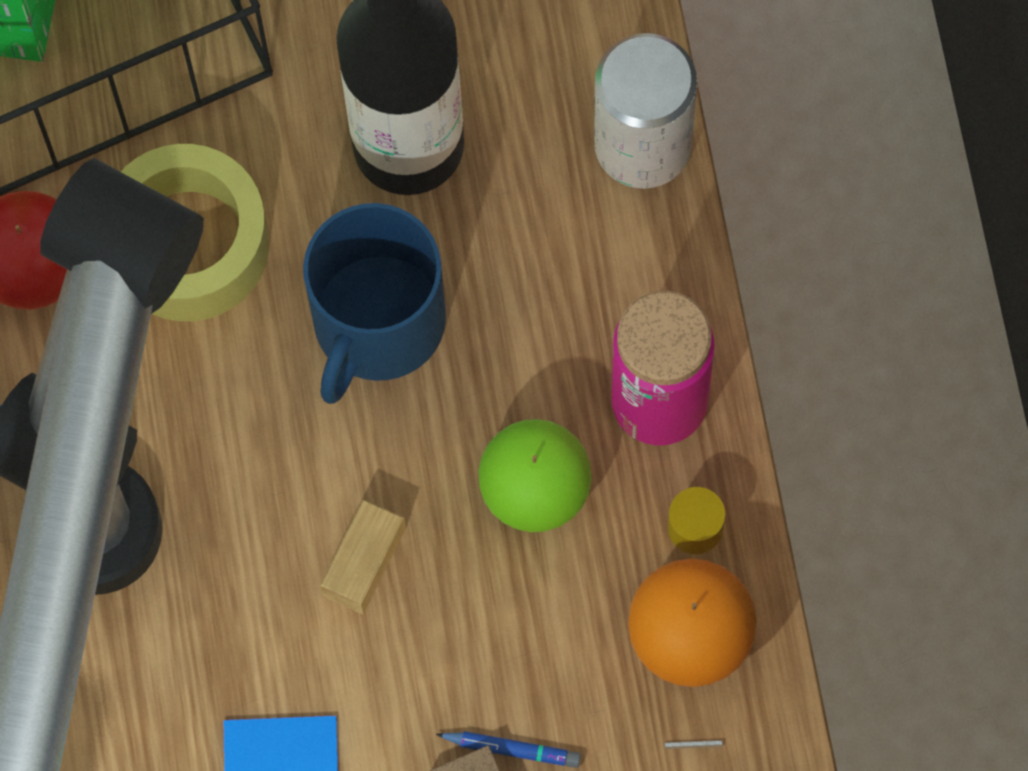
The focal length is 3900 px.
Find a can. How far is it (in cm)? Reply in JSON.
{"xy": [644, 110], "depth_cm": 252.2}
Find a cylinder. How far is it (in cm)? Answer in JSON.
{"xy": [696, 520], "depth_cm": 253.1}
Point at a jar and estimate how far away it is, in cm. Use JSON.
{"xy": [661, 367], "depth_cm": 244.6}
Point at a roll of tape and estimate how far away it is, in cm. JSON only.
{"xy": [237, 194], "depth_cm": 258.8}
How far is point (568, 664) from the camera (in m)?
2.539
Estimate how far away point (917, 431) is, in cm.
325.6
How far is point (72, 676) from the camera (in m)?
2.235
